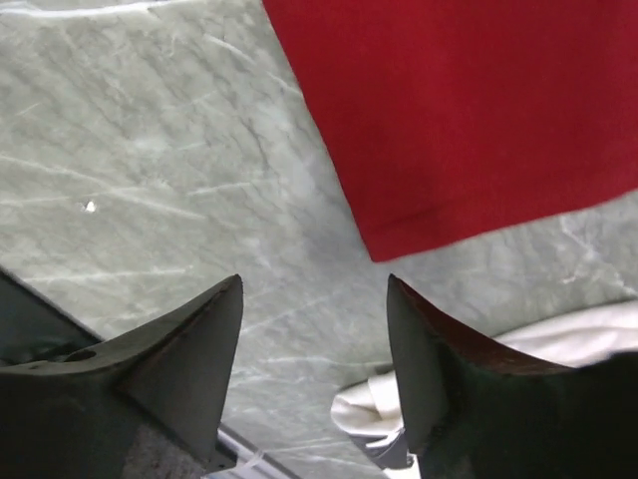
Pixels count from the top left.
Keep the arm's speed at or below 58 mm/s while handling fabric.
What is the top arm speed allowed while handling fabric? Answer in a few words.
58 mm/s
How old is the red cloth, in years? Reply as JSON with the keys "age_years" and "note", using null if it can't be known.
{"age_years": null, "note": "The photo can't show how old the cloth is."}
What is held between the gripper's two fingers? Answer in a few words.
Nothing, the gap is empty
Which is the closer of the two, the spot at x=588, y=334 or the spot at x=474, y=463? Tell me briefly.
Closer: the spot at x=474, y=463
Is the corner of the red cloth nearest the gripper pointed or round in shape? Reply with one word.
Pointed
